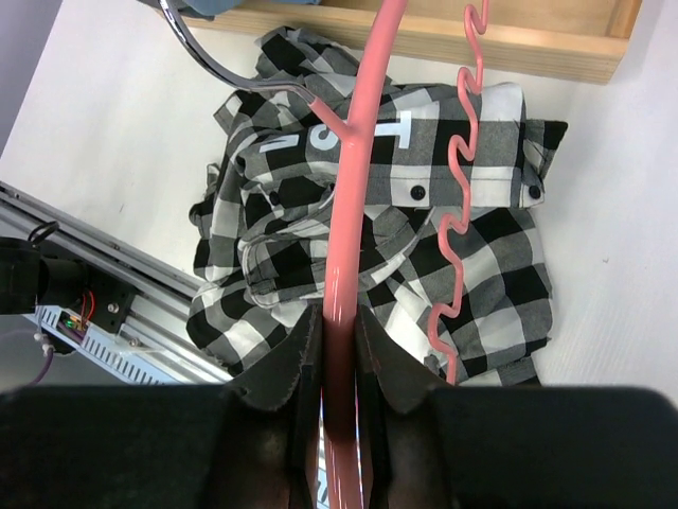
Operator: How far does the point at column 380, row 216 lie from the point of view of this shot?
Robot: approx. 372 mm
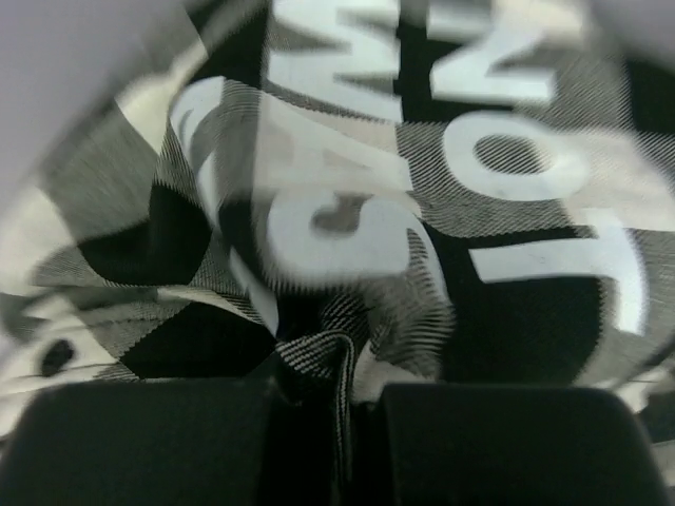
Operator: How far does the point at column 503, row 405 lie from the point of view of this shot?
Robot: approx. 33 mm
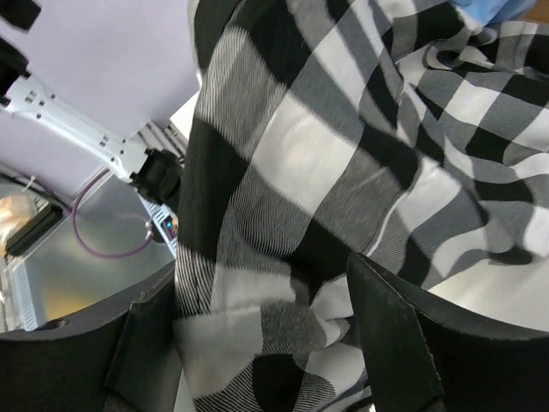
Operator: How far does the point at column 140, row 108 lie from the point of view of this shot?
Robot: approx. 847 mm
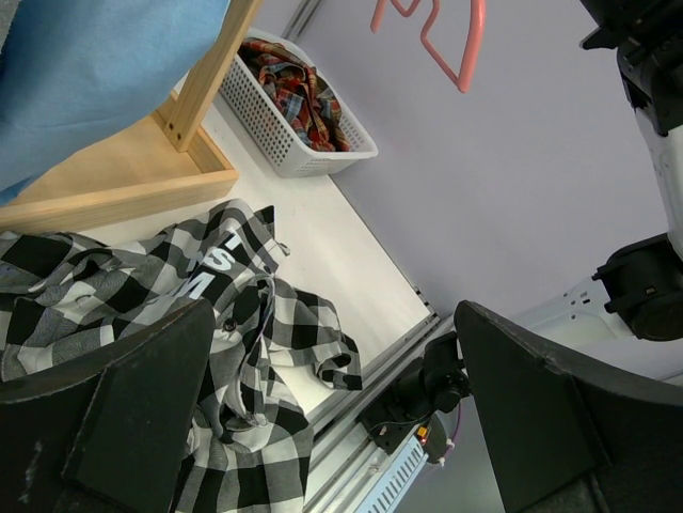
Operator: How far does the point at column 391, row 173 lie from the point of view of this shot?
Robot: approx. 923 mm
